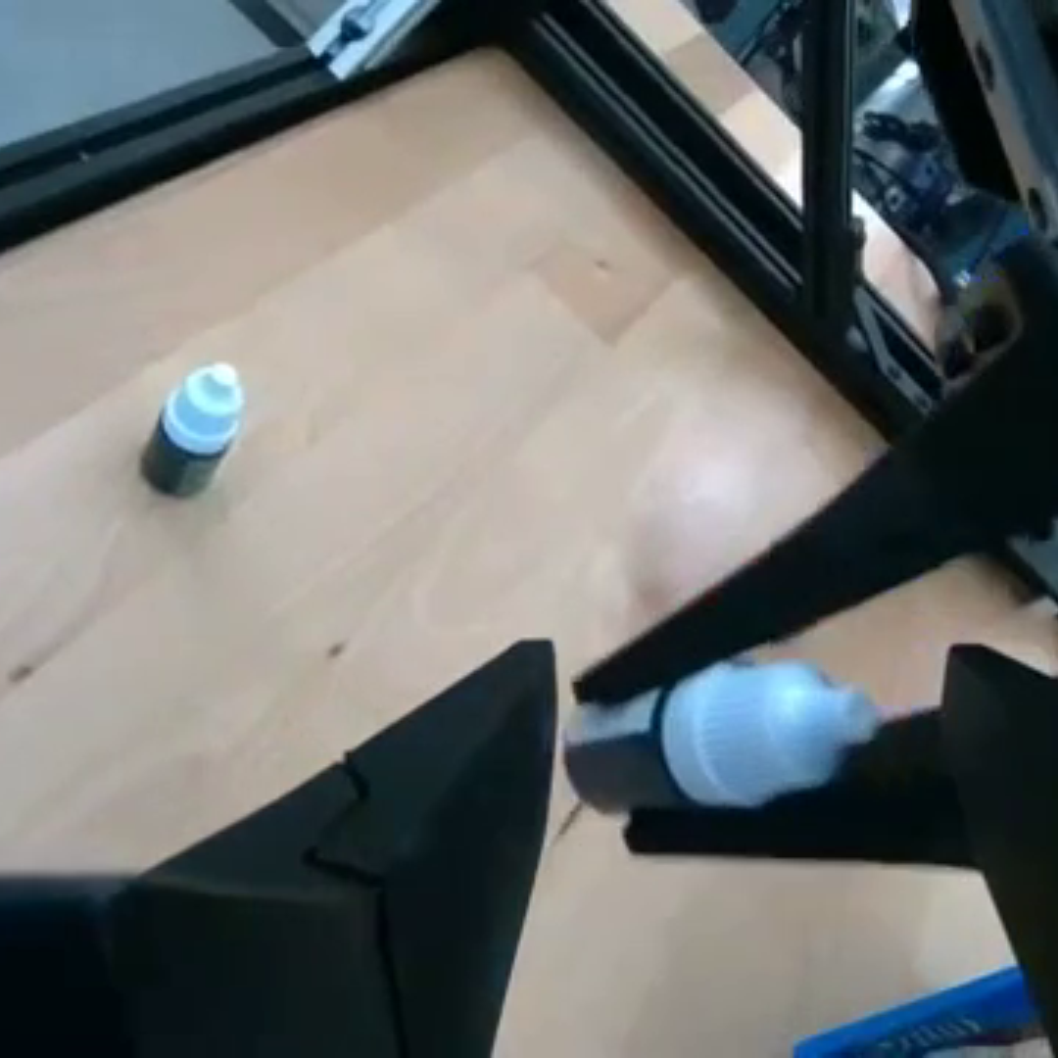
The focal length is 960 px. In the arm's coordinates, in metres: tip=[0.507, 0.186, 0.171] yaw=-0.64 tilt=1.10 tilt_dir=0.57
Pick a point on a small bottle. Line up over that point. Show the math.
Small bottle: pixel (736, 733)
Going straight down, the gripper lands at: (706, 719)
Gap right in the image ~ 0.003 m
Gap up in the image ~ -0.002 m
Image right, in the arm's axes = (cos(yaw), sin(yaw)) = (cos(-0.64), sin(-0.64)) = (0.802, -0.597)
Image up, in the arm's axes = (-sin(yaw), cos(yaw)) = (0.597, 0.802)
Move = gap right * image right + gap up * image up = 0.003 * (0.802, -0.597) + (-0.002) * (0.597, 0.802) = (0.001, -0.003) m
Target = tip + move = (0.507, 0.186) + (0.001, -0.003) = (0.508, 0.183) m
Length of the move = sqrt(0.001**2 + (-0.003)**2) = 0.003 m
Lined up already (within 0.02 m)? 0.003 < 0.02, so yes
